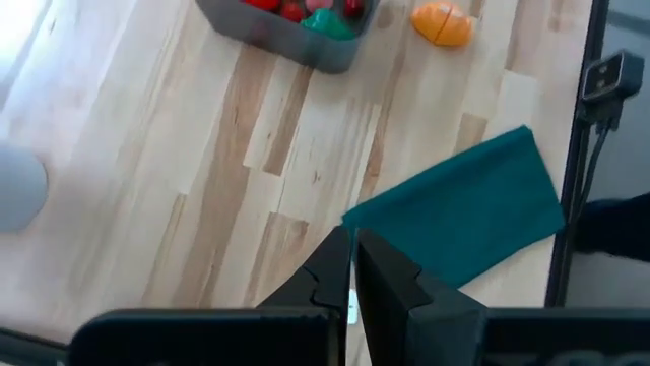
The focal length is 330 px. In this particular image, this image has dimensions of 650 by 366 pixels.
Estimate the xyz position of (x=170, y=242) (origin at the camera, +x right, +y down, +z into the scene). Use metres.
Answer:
(-0.164, 0.059, 0.342)

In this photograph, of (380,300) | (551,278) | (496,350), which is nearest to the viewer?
(496,350)

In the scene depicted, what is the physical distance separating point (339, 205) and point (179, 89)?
0.728 ft

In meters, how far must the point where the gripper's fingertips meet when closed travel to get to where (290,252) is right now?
0.249

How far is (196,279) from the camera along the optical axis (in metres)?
0.338

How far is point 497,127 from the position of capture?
1.265 ft

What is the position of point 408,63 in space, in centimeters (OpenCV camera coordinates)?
(9.7, -14.6, 39.2)

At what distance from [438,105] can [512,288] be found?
221 mm

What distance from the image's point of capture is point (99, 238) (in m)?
0.338

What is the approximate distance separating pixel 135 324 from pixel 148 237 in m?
0.352

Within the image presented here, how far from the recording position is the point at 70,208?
13.43 inches

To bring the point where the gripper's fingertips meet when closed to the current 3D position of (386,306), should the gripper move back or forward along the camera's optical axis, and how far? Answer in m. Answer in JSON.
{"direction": "back", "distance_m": 0.038}

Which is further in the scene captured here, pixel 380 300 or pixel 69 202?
pixel 69 202

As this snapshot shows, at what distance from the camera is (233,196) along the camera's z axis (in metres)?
0.354

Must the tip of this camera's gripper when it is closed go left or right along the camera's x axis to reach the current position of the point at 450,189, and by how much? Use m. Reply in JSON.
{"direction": "right", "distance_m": 0.125}

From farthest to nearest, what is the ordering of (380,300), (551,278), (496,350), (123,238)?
1. (551,278)
2. (123,238)
3. (380,300)
4. (496,350)

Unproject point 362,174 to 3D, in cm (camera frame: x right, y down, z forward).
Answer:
(3.9, -1.3, 36.7)

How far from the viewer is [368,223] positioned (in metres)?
0.350

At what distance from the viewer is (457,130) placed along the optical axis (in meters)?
0.382

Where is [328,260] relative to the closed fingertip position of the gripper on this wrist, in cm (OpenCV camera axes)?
(-1.0, -0.1, -3.2)

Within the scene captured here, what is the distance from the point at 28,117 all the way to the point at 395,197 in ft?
1.332

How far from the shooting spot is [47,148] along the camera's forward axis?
34.9 cm

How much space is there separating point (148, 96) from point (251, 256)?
212mm

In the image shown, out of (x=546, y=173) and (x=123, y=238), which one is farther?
(x=546, y=173)

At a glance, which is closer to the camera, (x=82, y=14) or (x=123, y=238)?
(x=123, y=238)

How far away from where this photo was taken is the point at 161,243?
0.342m

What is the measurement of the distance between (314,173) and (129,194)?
0.198 metres
